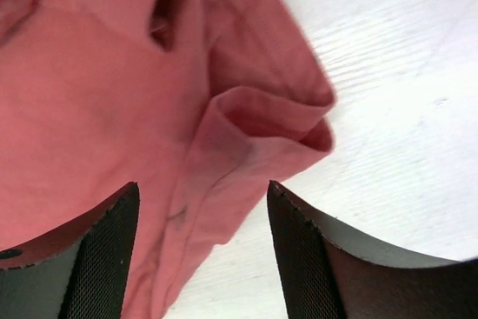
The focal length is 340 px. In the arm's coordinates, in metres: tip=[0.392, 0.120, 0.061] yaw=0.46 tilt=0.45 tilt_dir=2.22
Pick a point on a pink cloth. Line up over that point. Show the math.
Pink cloth: pixel (98, 57)
Where the gripper would land: (208, 155)
Error right in the image ≈ -0.060 m
Error up in the image ≈ 0.044 m
Image right, in the arm's axes = (cos(yaw), sin(yaw)) = (cos(0.46), sin(0.46)) = (0.896, 0.444)
Image up, in the arm's axes = (-sin(yaw), cos(yaw)) = (-0.444, 0.896)
Move = error right × image right + error up × image up = -0.060 × (0.896, 0.444) + 0.044 × (-0.444, 0.896) = (-0.073, 0.013) m
New position = tip + move = (0.392, 0.120) + (-0.073, 0.013) = (0.319, 0.133) m
Length of the move = √((-0.073)² + 0.013²) = 0.074 m
Lined up before the move (within 0.02 m)? 0.074 ≥ 0.02, so no
